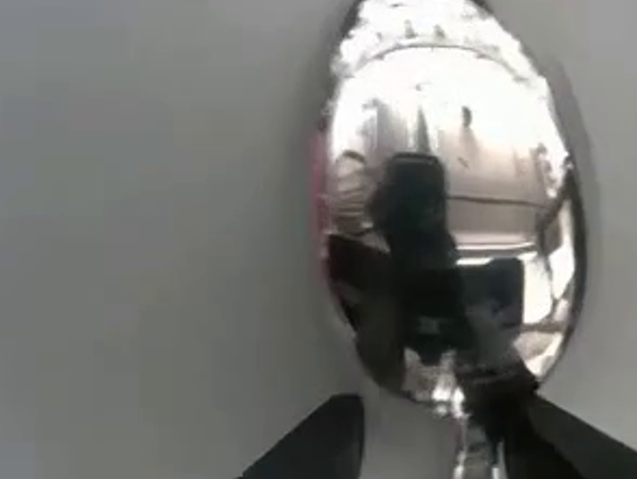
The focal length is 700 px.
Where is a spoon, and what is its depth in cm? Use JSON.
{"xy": [447, 180], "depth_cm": 8.3}
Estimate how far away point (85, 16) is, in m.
0.079
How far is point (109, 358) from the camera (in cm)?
9.4
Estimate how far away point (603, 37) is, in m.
0.095
